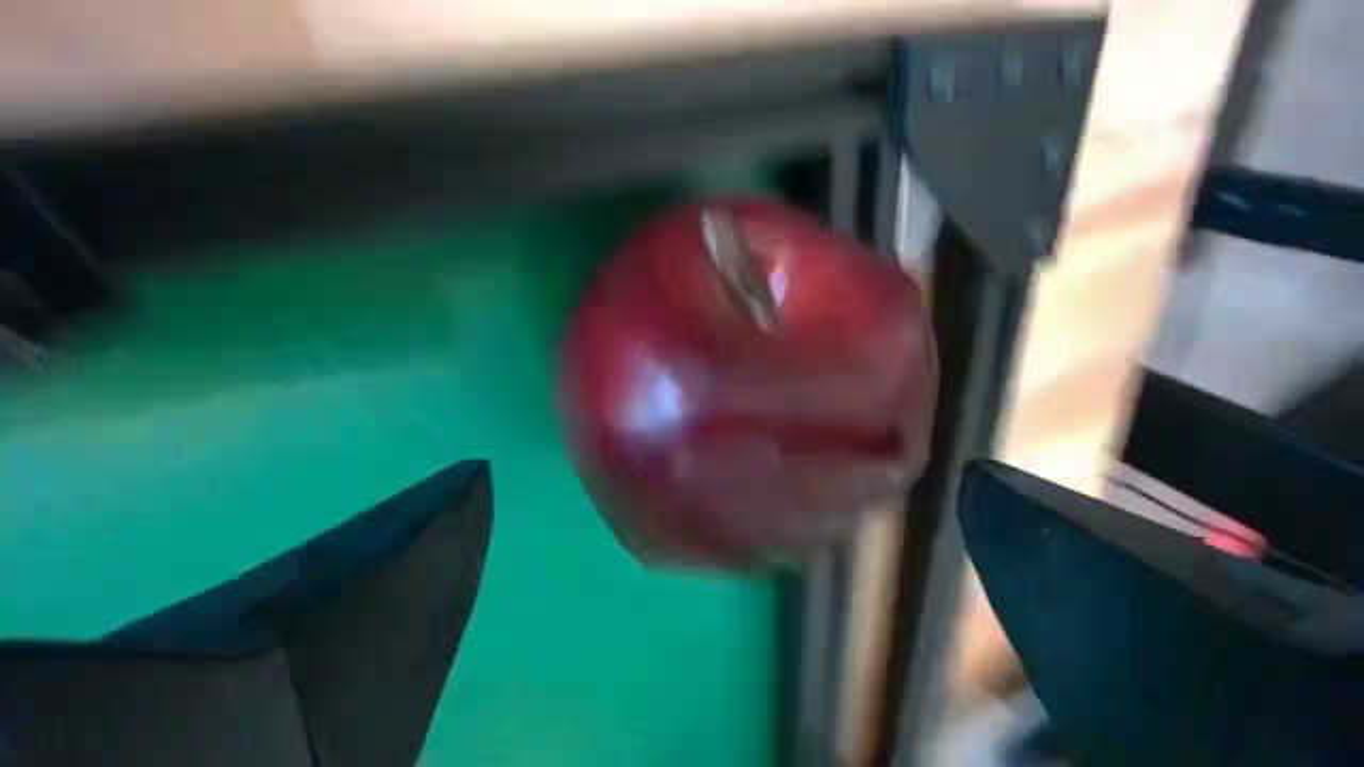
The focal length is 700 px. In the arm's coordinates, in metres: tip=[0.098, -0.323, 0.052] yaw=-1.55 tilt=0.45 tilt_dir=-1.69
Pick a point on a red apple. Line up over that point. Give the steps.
Red apple: at (744, 384)
Spot straight below the gripper: (721, 475)
Gap right in the picture ~ 0.005 m
Gap up in the picture ~ 0.015 m
Picture right, in the arm's axes = (cos(yaw), sin(yaw)) = (cos(-1.55), sin(-1.55)) = (0.021, -1.000)
Picture up, in the arm's axes = (-sin(yaw), cos(yaw)) = (1.000, 0.021)
Move = gap right * picture right + gap up * picture up = 0.005 * (0.021, -1.000) + 0.015 * (1.000, 0.021) = (0.015, -0.005) m
New position = tip + move = (0.098, -0.323) + (0.015, -0.005) = (0.113, -0.328) m
Distance to move = sqrt(0.015**2 + (-0.005)**2) = 0.016 m
Lined up before the move (within 0.02 m)? 0.016 < 0.02, so yes
